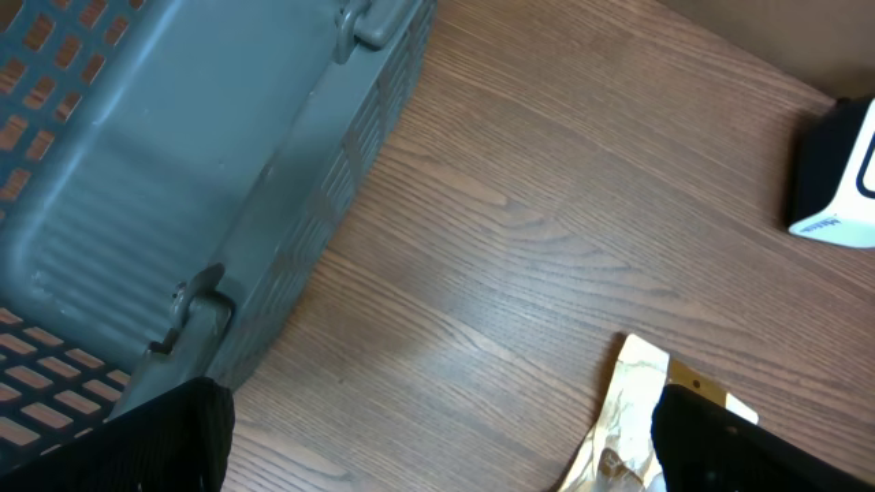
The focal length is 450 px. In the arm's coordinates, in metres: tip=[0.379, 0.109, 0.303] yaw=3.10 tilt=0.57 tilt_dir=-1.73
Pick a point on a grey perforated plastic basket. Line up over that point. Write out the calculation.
Grey perforated plastic basket: pixel (198, 114)
Going straight down, the gripper lands at: (410, 320)
Gap right in the image ≈ -0.192 m
Gap up in the image ≈ 0.180 m
Image right, in the arm's axes = (cos(yaw), sin(yaw)) = (cos(3.10), sin(3.10)) = (-0.999, 0.042)
Image up, in the arm's axes = (-sin(yaw), cos(yaw)) = (-0.042, -0.999)
Move = gap right × image right + gap up × image up = -0.192 × (-0.999, 0.042) + 0.180 × (-0.042, -0.999) = (0.184, -0.188) m
New position = tip + move = (0.379, 0.109) + (0.184, -0.188) = (0.563, -0.079) m
Distance to move = √(0.184² + (-0.188)²) = 0.263 m
Already lined up (within 0.02 m)? 0.263 ≥ 0.02, so no
